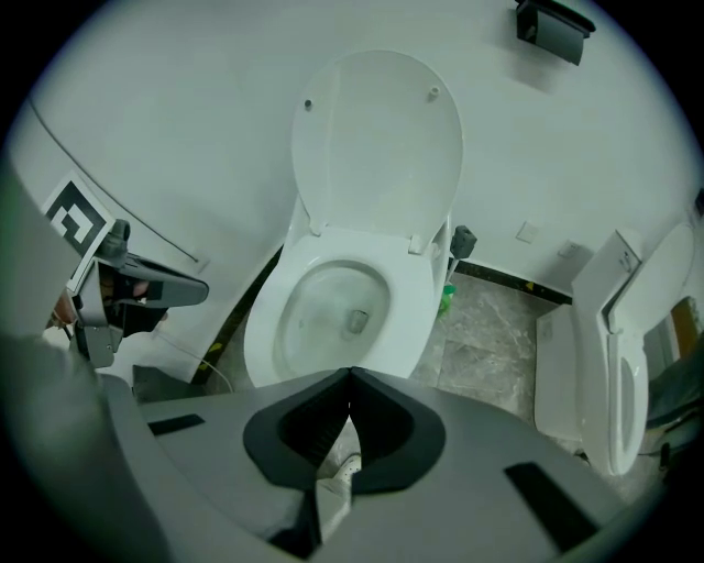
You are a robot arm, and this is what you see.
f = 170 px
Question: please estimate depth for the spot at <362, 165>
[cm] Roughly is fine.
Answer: 31

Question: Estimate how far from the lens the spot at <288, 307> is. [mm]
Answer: 378

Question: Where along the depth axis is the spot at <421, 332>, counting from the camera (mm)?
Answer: 280

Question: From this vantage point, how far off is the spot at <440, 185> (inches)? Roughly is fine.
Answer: 10

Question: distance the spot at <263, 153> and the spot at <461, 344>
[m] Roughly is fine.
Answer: 1.33

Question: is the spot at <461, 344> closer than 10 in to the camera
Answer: No

